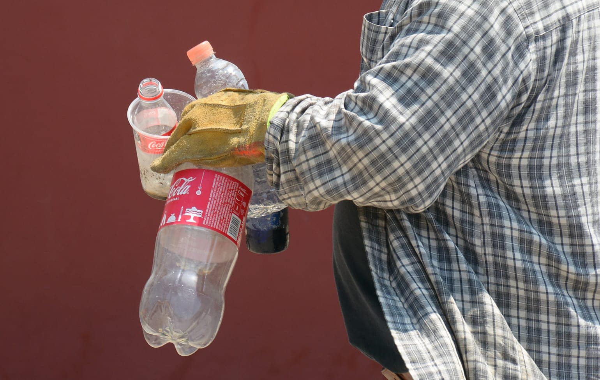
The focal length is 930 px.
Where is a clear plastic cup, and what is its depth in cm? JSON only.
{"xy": [156, 146], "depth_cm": 123.5}
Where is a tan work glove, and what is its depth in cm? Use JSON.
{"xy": [221, 130], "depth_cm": 114.9}
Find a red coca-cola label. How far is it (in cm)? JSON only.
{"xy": [207, 203], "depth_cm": 116.5}
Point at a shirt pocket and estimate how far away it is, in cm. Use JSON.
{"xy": [375, 37], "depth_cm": 116.3}
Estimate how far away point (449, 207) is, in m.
1.130
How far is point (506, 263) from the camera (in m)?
1.103
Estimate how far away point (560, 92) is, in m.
1.054
